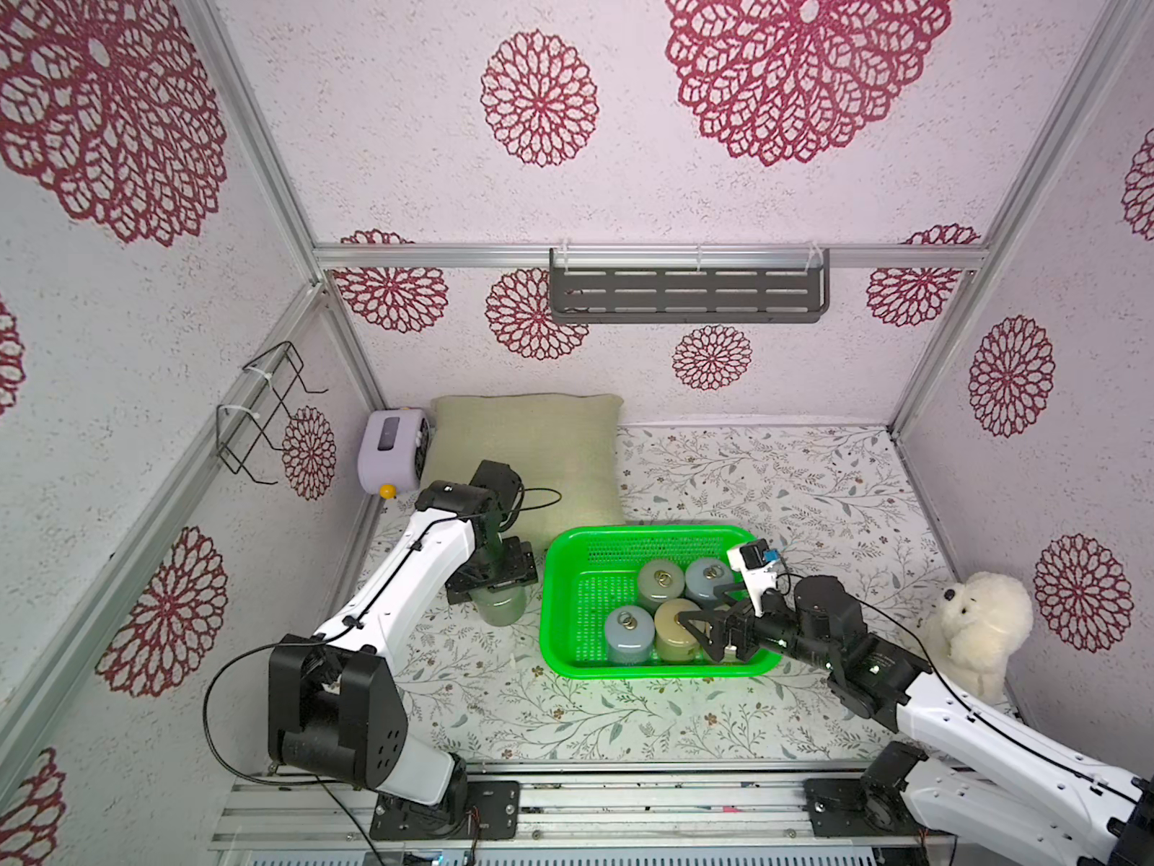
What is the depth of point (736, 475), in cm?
115.9
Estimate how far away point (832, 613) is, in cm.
58.4
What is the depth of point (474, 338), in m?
1.102
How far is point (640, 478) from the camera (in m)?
1.159
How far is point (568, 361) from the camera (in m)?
1.150
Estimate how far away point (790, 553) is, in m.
1.030
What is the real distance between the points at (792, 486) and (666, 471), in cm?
26.9
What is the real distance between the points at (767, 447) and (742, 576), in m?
0.584
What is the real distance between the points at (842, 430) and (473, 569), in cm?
91.9
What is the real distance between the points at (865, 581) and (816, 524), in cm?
14.2
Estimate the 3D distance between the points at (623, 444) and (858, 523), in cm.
51.9
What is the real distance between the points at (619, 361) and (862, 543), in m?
0.616
